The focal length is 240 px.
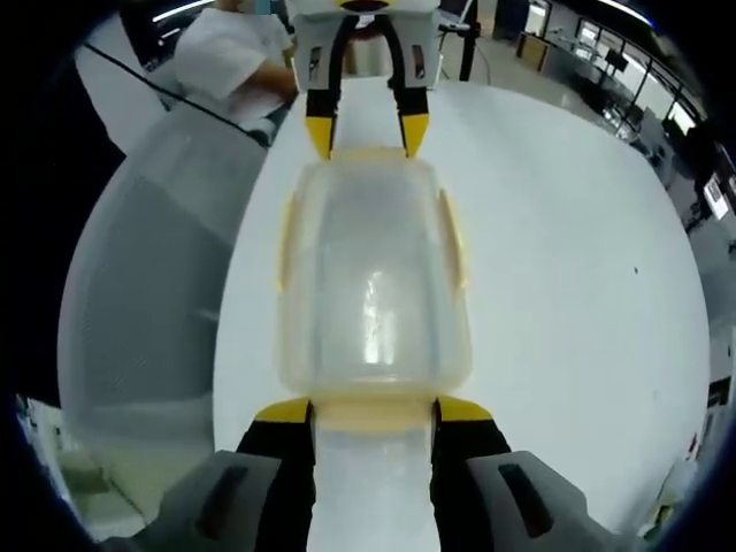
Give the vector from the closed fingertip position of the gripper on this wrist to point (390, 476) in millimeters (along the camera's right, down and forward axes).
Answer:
(5, 115, 37)

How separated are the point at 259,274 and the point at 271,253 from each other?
2.7 centimetres

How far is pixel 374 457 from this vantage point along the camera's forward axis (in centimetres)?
17.3

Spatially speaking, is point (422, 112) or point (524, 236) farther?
point (524, 236)

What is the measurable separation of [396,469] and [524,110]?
66.1 centimetres

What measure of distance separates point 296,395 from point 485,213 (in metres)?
0.28

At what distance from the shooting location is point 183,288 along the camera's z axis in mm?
236

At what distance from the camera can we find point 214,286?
0.26 metres

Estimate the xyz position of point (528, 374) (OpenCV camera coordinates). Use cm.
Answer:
(15.1, 8.8, 18.7)

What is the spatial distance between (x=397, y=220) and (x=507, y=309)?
0.454ft

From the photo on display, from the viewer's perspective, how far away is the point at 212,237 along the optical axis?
0.28 m

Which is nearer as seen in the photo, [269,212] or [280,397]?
[280,397]

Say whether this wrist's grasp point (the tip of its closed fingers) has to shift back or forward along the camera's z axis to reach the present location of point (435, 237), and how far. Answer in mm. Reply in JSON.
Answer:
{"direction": "forward", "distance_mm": 57}

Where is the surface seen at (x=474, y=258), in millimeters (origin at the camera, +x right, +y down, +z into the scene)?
(106, -26, 235)

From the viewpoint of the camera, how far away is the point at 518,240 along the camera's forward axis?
23.9cm

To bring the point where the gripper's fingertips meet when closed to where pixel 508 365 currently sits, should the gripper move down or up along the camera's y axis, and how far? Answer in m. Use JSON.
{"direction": "down", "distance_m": 0.022}

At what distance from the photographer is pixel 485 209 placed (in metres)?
0.26

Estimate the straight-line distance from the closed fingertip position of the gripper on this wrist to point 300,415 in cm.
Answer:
5.7

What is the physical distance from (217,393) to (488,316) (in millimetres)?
284

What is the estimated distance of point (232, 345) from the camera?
218 mm

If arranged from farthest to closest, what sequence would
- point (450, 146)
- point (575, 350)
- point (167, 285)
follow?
point (450, 146) → point (167, 285) → point (575, 350)

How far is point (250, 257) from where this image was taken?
25.3 centimetres

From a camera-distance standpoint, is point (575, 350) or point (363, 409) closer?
point (363, 409)

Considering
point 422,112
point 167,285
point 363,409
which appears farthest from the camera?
point 167,285

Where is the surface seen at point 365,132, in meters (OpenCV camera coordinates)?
(-0.009, -0.228, 0.320)

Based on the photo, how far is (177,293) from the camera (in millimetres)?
226

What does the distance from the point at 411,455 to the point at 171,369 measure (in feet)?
0.83
